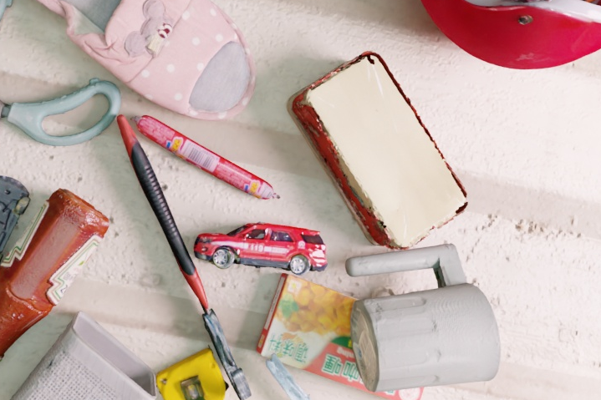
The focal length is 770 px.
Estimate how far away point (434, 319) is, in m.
0.624
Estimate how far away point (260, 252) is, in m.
0.665
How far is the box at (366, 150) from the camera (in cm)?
69.0
